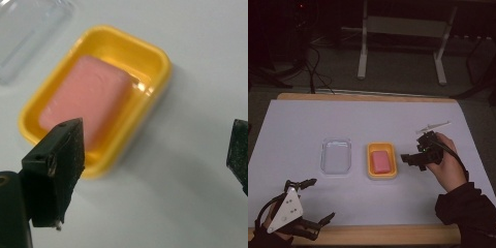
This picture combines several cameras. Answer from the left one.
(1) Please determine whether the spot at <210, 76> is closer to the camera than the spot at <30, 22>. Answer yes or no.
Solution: Yes.
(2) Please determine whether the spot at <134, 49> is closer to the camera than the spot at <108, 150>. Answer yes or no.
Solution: No.
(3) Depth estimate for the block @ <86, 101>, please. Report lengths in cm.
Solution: 18.4
